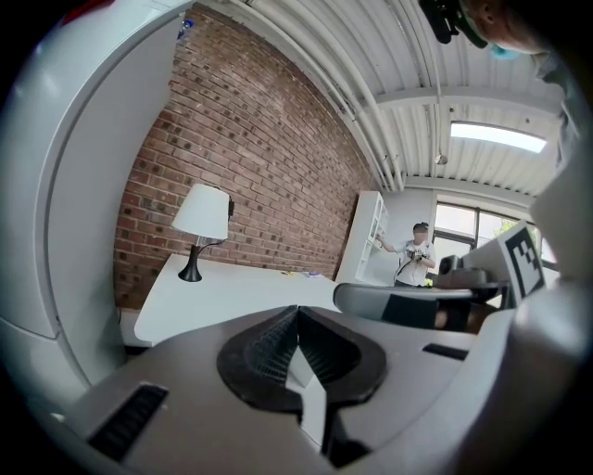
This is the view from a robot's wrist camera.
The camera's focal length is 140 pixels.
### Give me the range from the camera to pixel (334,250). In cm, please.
about 179.6 centimetres

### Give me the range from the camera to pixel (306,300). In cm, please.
about 67.7 centimetres

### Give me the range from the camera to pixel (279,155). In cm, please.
about 98.1 centimetres

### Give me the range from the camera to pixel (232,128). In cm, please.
about 70.6 centimetres

